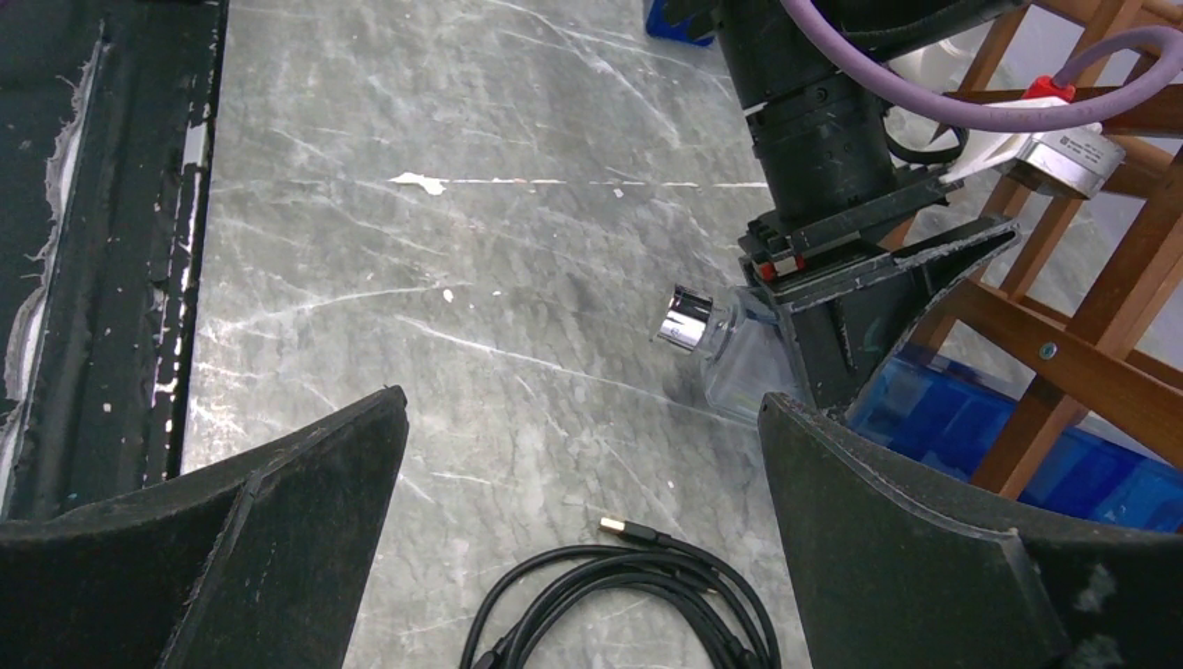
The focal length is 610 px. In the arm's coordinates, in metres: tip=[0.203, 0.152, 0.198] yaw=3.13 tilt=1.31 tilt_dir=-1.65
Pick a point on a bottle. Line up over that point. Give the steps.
Bottle: at (728, 333)
Going straight down, the gripper lands at: (504, 514)
Error right in the picture ≈ 0.096 m
Error up in the picture ≈ 0.078 m
Picture right, in the arm's axes = (cos(yaw), sin(yaw)) = (cos(3.13), sin(3.13)) = (-1.000, 0.012)
Picture up, in the arm's axes = (-sin(yaw), cos(yaw)) = (-0.012, -1.000)
Move = error right · picture right + error up · picture up = 0.096 · (-1.000, 0.012) + 0.078 · (-0.012, -1.000) = (-0.097, -0.077) m
New position = tip + move = (0.203, 0.152) + (-0.097, -0.077) = (0.106, 0.075) m
Length of the move = √((-0.097)² + (-0.077)²) = 0.124 m
Lined up before the move (within 0.02 m)? 0.124 ≥ 0.02, so no
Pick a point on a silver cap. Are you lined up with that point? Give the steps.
Silver cap: at (688, 312)
Going straight down, the gripper lands at: (504, 514)
Error right in the picture ≈ 0.076 m
Error up in the picture ≈ 0.088 m
Picture right, in the arm's axes = (cos(yaw), sin(yaw)) = (cos(3.13), sin(3.13)) = (-1.000, 0.012)
Picture up, in the arm's axes = (-sin(yaw), cos(yaw)) = (-0.012, -1.000)
Move = error right · picture right + error up · picture up = 0.076 · (-1.000, 0.012) + 0.088 · (-0.012, -1.000) = (-0.077, -0.087) m
New position = tip + move = (0.203, 0.152) + (-0.077, -0.087) = (0.126, 0.065) m
Length of the move = √((-0.077)² + (-0.087)²) = 0.116 m
Lined up (within 0.02 m)? 0.116 ≥ 0.02, so no
